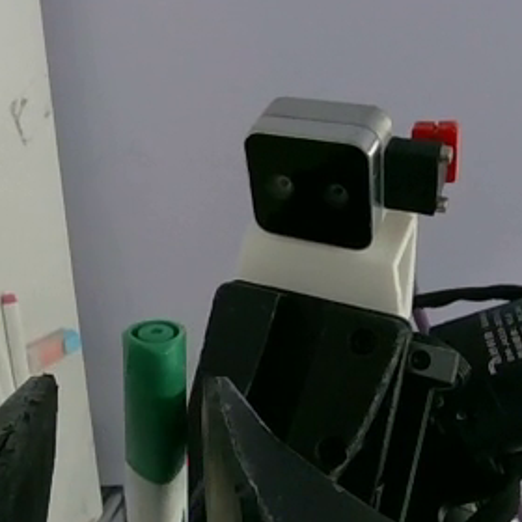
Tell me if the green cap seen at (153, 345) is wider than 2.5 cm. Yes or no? No
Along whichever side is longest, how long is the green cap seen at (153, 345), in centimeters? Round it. 3
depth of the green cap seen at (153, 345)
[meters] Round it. 0.13
